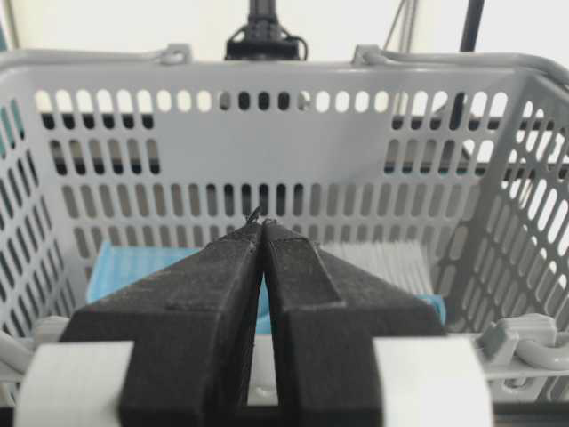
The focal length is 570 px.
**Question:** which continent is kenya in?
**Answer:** africa

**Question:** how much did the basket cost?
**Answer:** can't tell from the photo

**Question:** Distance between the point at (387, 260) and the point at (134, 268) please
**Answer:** around 8.7 in

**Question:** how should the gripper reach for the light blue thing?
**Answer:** come in from above and keep the fingers clear of the sides around it.

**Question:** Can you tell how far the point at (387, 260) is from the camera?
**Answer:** around 19.7 in

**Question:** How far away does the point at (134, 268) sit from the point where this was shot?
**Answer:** around 19.2 in

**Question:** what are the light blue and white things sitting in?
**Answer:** a grey plastic basket

